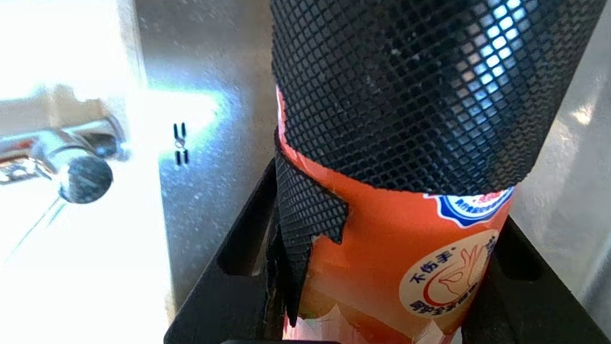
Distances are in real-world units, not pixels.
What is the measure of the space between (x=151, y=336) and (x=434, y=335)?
642mm

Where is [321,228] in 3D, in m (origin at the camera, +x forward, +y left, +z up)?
(0.077, -0.003, -0.012)

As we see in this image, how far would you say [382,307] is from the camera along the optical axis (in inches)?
3.19

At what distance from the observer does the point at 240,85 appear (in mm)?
437

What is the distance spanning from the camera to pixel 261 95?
46.2cm

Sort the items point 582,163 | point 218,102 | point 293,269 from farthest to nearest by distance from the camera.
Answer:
point 218,102 > point 582,163 > point 293,269

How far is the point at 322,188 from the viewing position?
0.240ft

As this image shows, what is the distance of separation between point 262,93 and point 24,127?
24.4cm

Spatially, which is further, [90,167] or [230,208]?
[230,208]

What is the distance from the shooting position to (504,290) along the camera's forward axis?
0.080 m

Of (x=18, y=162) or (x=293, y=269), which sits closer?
(x=293, y=269)

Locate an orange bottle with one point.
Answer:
(413, 82)

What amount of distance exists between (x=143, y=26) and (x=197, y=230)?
23.5 centimetres

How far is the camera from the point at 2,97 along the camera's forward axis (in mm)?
382

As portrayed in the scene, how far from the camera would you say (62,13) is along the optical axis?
1.272ft

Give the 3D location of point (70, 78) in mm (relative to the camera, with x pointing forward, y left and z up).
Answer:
(410, 242, 96)

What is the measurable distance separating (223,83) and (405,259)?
382 mm

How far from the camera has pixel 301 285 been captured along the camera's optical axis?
0.295 ft
